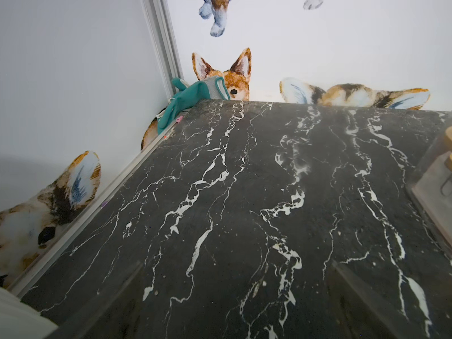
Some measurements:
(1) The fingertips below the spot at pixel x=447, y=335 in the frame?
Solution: No.
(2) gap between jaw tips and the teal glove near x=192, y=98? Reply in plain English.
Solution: About 16.1 inches straight-line.
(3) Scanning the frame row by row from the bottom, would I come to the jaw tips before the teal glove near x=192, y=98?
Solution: Yes.
